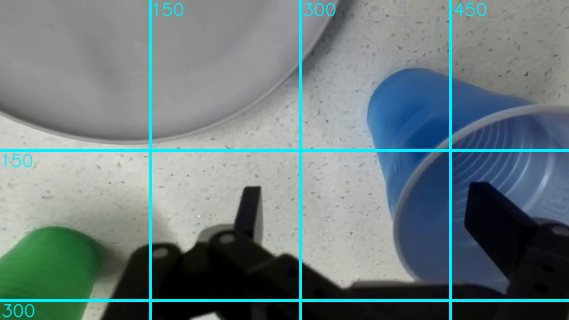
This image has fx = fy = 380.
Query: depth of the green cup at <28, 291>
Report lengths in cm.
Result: 22.1 cm
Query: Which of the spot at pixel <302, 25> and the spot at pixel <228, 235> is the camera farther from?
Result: The spot at pixel <302, 25>
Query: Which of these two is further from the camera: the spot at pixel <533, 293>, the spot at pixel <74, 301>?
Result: The spot at pixel <74, 301>
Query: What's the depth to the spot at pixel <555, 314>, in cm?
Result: 7.3 cm
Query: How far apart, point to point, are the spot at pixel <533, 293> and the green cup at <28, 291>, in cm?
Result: 24.8 cm
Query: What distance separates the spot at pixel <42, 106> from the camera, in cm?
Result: 22.8 cm
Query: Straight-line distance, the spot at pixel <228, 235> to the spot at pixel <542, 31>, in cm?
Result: 23.8 cm
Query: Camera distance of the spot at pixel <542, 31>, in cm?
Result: 23.4 cm
